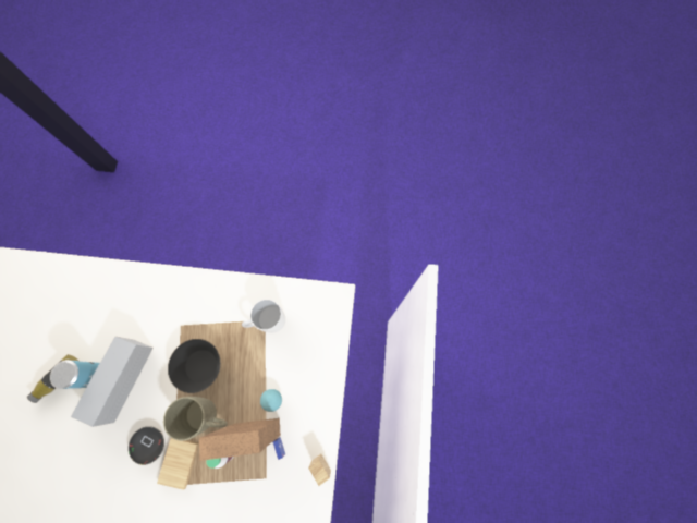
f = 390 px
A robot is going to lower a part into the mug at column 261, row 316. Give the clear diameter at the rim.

around 7.8 cm

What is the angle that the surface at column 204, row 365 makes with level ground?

around 0°

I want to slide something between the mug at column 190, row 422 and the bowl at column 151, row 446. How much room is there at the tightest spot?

around 5.5 cm

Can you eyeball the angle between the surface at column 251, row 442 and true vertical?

around 90°

